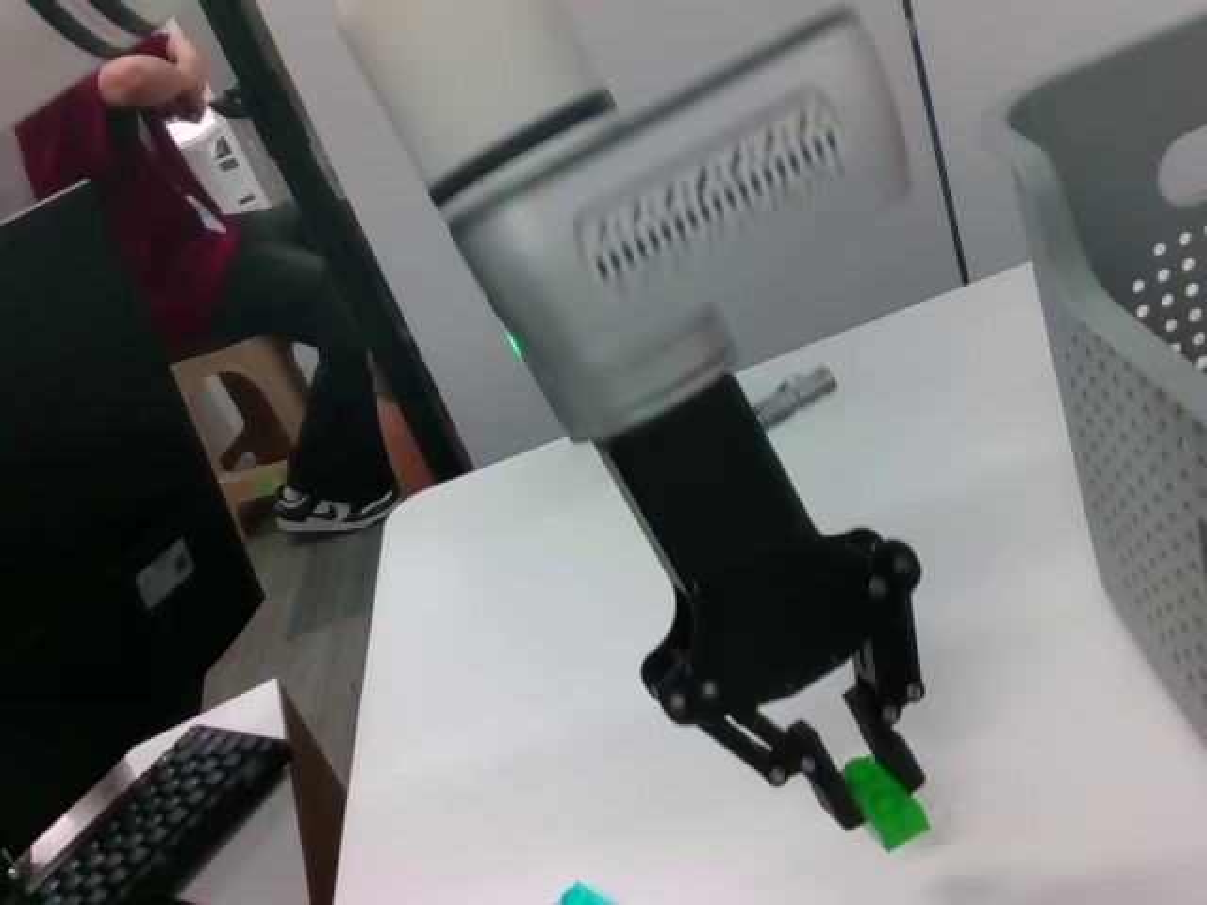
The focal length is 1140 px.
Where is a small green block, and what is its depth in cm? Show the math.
Pixel: (894, 815)
Opposite edges: (862, 811), (903, 788)
Apparent size = √((903 − 862)² + (811 − 788)²) = 47 px
Real size ≈ 1.4 cm
Distance from the camera = focal length × real size / apparent size = 1140 × 1.4 / 47 = 34.0 cm
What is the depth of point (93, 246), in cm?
75.1
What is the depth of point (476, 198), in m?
0.242
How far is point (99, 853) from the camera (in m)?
0.824
